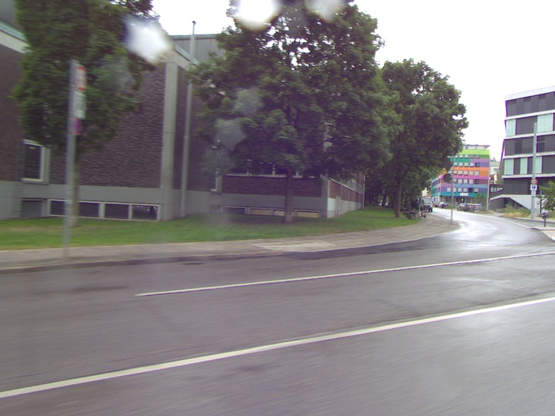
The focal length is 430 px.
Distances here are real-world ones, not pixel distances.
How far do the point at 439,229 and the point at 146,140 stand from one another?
50.7ft

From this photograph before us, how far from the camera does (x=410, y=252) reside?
42.2ft

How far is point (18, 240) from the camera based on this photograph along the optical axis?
39.0 ft

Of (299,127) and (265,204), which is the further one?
(265,204)

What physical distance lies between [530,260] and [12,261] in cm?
1259

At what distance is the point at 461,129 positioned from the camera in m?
30.3

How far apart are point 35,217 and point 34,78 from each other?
286 inches

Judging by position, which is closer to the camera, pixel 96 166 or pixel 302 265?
pixel 302 265

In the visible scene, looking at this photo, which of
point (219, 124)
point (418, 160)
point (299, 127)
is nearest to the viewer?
point (219, 124)

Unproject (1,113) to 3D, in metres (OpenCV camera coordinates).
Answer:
(-13.10, -4.34, 20.41)

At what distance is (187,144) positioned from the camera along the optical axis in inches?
927

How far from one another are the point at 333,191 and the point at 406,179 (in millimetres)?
12898

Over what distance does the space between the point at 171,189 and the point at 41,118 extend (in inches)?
299

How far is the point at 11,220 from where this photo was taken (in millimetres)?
17908

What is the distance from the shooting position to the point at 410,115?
1137 inches

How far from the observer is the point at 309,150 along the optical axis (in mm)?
24847

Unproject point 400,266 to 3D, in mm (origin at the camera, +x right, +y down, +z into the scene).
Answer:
(2910, 1321, 10162)

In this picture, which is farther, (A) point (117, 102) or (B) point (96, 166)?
(B) point (96, 166)

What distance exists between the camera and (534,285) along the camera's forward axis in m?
7.85

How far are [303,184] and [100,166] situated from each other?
11854mm

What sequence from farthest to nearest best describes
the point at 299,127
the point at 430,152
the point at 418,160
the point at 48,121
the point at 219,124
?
the point at 418,160 > the point at 430,152 > the point at 299,127 > the point at 219,124 > the point at 48,121

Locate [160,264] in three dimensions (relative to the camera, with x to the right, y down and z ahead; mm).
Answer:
(-2772, 1282, 10222)

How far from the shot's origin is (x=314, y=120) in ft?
57.8
